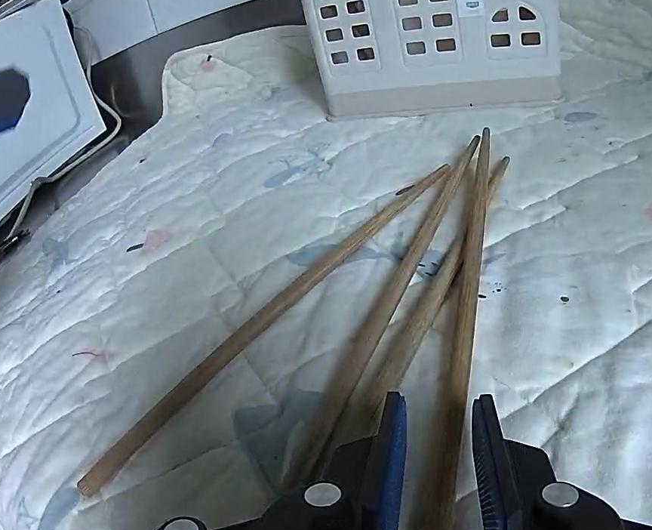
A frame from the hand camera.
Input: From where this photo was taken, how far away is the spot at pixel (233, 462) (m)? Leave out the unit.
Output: 0.15
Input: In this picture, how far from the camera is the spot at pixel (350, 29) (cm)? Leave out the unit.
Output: 32
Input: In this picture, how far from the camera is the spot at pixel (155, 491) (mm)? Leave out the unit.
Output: 145
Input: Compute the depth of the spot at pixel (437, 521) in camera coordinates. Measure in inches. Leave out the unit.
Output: 4
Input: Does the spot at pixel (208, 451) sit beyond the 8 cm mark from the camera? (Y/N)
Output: Y
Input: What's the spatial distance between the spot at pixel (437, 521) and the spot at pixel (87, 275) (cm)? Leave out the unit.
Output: 27
